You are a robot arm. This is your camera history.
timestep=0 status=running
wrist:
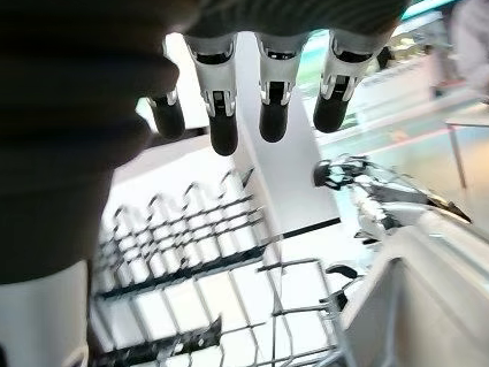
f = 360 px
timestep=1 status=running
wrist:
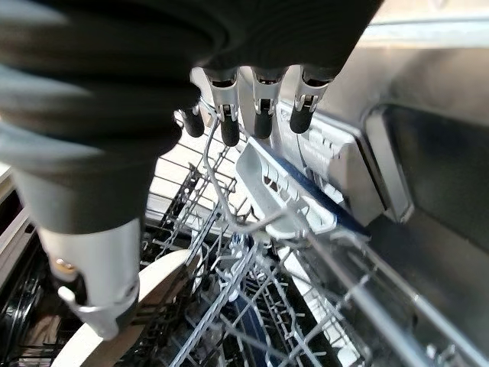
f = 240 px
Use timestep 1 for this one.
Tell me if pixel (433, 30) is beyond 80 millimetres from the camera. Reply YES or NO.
YES
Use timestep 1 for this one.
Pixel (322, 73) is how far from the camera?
100 millimetres
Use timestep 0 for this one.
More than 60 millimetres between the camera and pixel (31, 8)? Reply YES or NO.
NO
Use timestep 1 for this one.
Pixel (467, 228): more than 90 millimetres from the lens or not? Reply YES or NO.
YES
